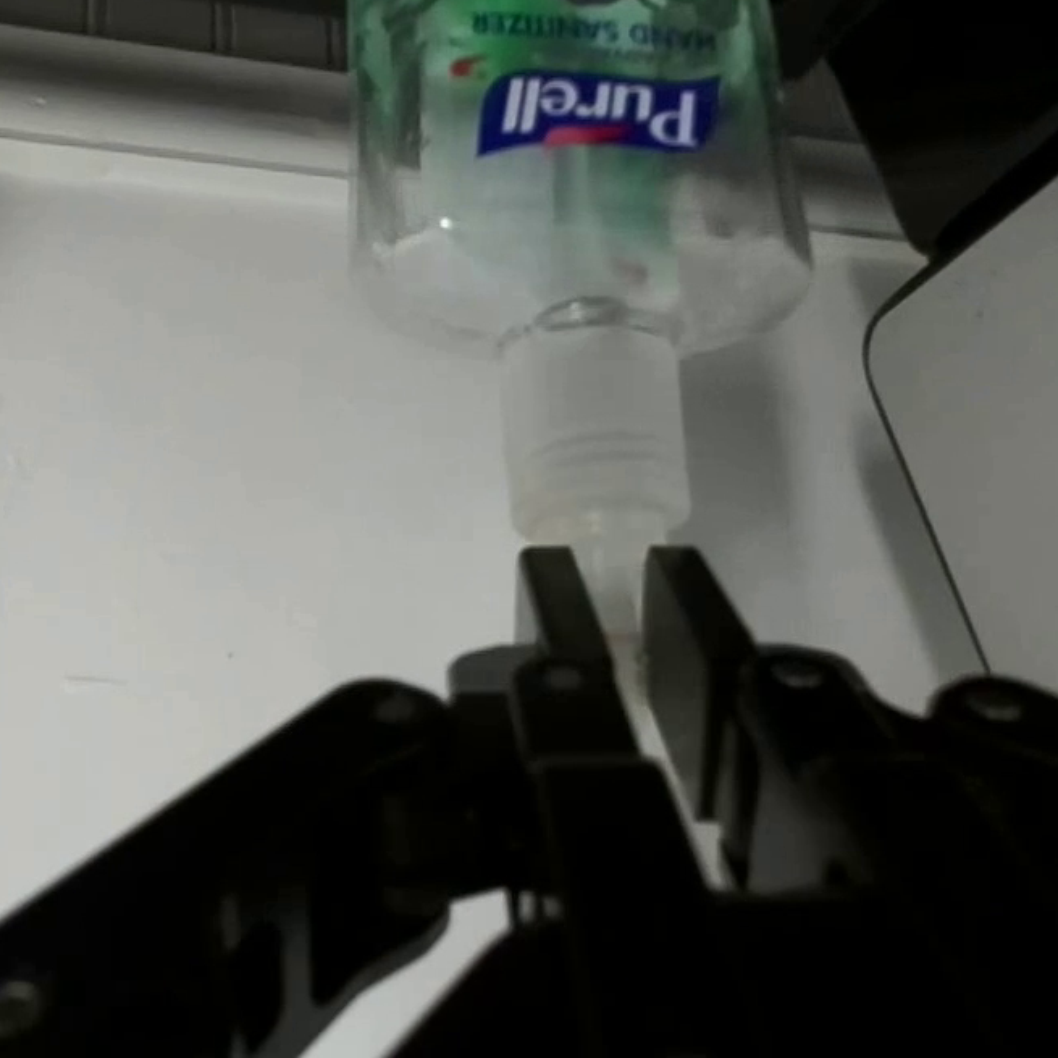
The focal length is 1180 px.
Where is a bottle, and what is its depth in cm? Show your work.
Pixel: (579, 215)
Edge pixels: (354, 266), (808, 259)
Size in pixels = √((808 − 354)² + (266 − 259)²) = 454 px
Physical size ≈ 6.5 cm
Depth = focal length × physical size ÷ size in pixels = 1180 × 6.5 ÷ 454 = 16.9 cm
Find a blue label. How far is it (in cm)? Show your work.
Pixel: (543, 107)
Edge pixels: (482, 114), (716, 108)
Size in pixels = √((716 − 482)² + (114 − 108)²) = 234 px
Physical size ≈ 3.3 cm
Depth = focal length × physical size ÷ size in pixels = 1180 × 3.3 ÷ 234 = 16.6 cm
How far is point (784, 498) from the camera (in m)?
0.427
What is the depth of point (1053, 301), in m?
0.286
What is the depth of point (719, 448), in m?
0.428
